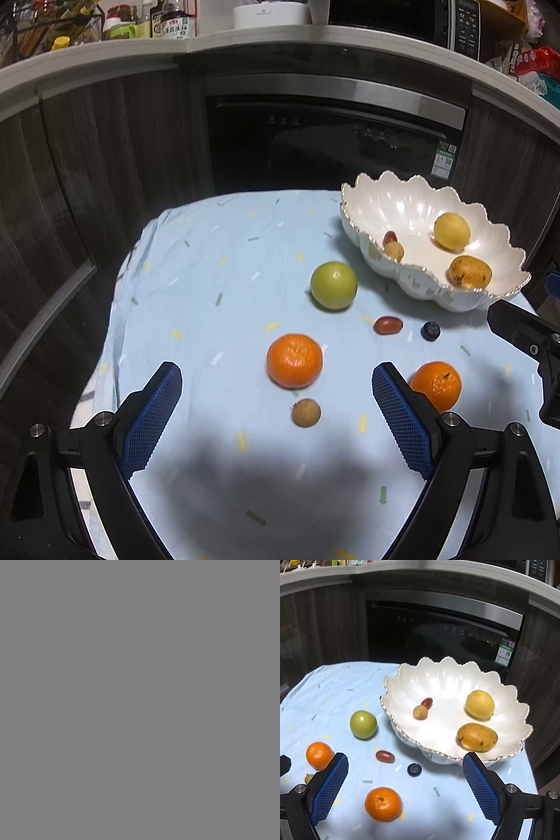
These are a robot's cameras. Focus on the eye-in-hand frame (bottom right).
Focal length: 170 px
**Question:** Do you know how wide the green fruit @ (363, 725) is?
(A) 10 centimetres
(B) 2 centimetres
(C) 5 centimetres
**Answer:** C

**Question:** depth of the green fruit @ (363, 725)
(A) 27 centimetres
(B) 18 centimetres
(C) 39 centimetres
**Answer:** A

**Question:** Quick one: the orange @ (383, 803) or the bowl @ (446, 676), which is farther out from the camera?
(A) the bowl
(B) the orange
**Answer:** A

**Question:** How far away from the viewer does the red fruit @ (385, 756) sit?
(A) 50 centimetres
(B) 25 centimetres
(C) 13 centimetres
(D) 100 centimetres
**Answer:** B

